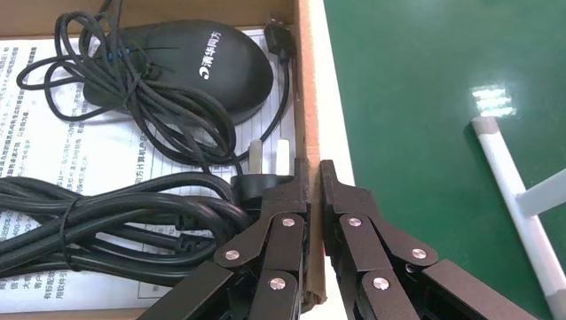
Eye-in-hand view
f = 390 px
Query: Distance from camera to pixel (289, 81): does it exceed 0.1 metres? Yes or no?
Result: Yes
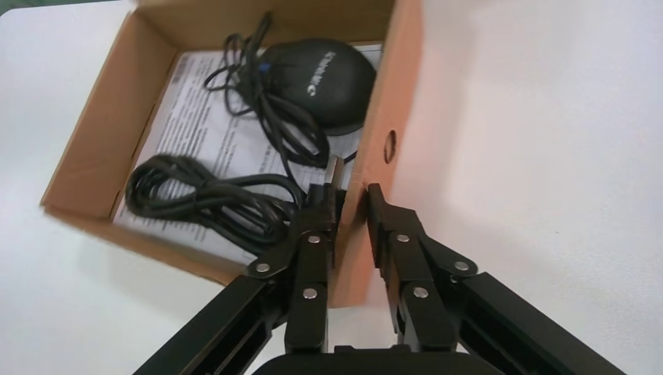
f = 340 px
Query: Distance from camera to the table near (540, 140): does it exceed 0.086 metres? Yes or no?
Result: Yes
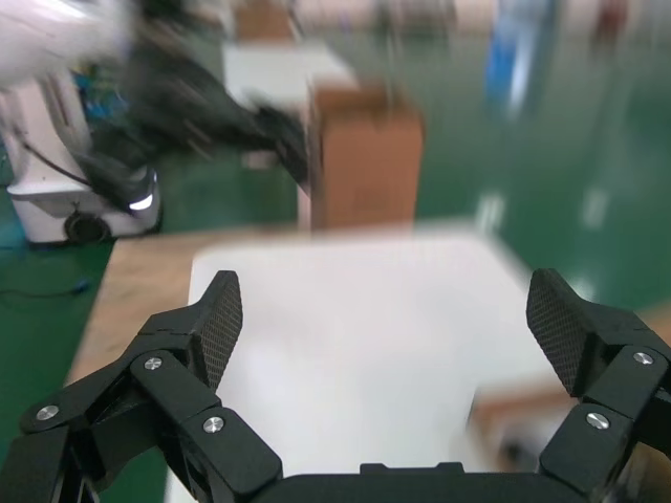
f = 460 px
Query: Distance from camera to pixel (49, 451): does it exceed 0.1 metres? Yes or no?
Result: No
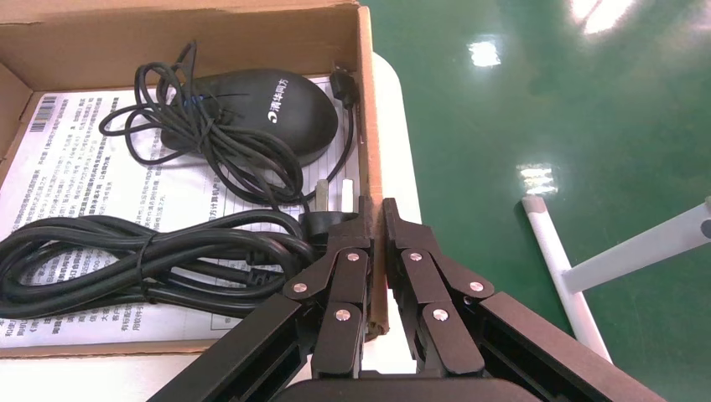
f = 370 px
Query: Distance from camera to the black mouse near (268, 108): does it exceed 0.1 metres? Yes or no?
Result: Yes
